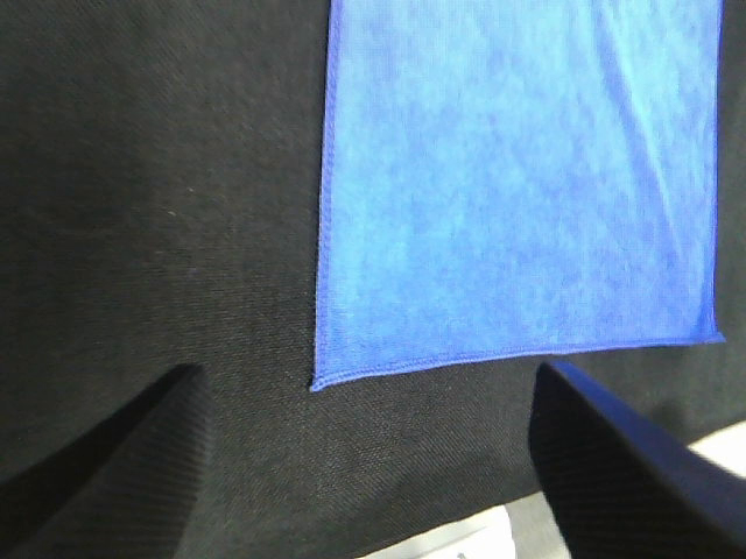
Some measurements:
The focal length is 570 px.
Q: how far are the fingertips from the towel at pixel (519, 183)?
Options: 1 in | 4 in | 2 in | 9 in
9 in
